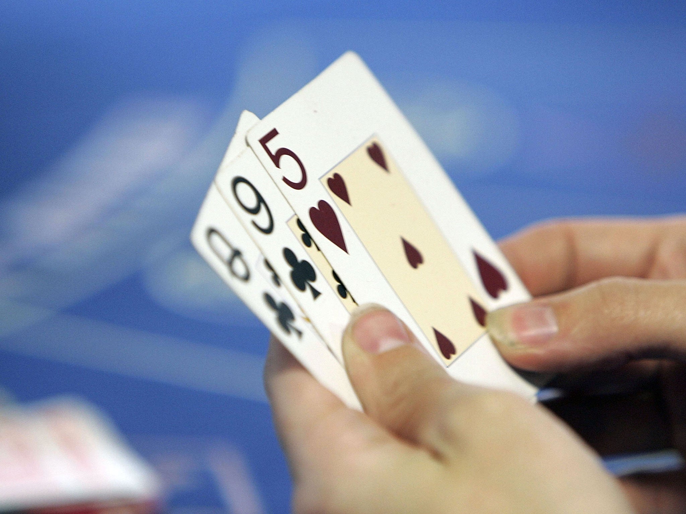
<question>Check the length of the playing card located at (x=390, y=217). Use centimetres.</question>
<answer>Approximately 8.2 cm.</answer>
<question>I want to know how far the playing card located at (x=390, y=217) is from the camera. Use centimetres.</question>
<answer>Approximately 20.1 cm.</answer>
